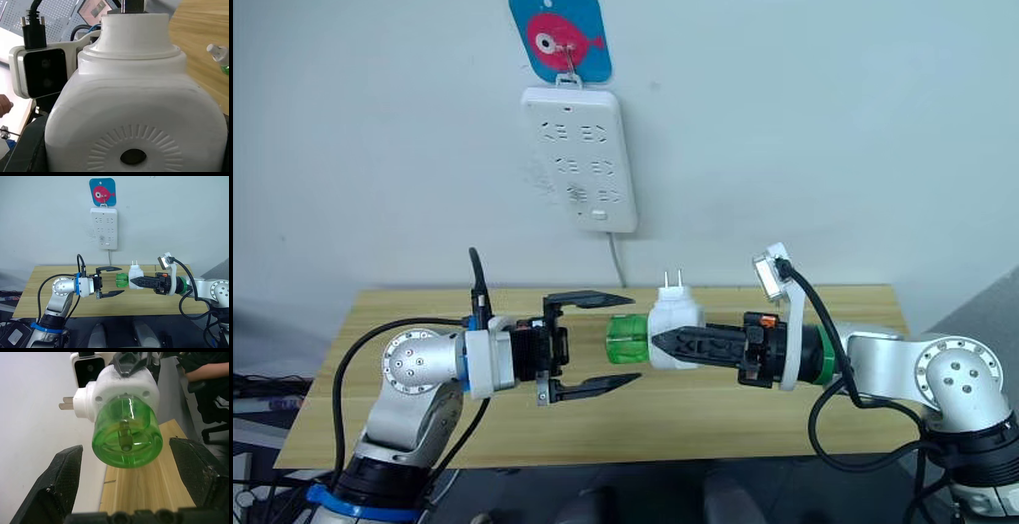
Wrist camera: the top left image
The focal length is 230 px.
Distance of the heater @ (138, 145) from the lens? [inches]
~2.7in

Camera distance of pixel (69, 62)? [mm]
~202mm

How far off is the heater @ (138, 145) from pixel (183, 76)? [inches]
~1.0in

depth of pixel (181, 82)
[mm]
~67mm

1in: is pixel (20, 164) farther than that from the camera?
Yes

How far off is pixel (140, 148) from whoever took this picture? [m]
~0.069m

